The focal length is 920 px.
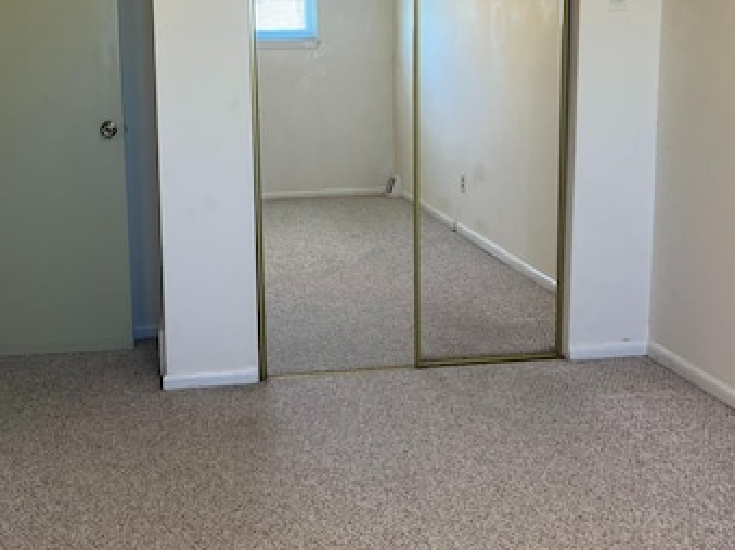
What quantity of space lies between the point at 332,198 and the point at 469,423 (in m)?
1.14

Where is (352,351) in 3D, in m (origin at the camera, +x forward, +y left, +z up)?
(3.88, 0.07, -0.32)

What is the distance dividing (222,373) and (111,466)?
79cm

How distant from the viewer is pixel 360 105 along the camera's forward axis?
12.6 ft

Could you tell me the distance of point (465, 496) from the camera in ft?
9.08

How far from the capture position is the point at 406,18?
12.2 ft

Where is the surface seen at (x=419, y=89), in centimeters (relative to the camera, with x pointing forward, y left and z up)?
(372, -21, 76)

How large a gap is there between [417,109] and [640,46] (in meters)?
0.91

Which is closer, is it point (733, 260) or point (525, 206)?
point (733, 260)

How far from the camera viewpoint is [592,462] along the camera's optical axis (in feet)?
9.83

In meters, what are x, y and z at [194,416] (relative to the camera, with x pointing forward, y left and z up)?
(3.35, 0.63, -0.51)

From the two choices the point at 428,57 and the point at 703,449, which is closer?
the point at 703,449

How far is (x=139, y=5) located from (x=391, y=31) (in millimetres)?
1127

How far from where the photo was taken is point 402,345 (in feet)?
12.9

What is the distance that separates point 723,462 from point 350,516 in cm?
121

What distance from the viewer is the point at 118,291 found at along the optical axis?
4016 millimetres

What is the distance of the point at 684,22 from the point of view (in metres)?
3.50

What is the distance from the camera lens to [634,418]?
10.9 feet

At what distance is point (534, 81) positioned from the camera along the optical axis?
3.86m

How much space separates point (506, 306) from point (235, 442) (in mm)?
1524
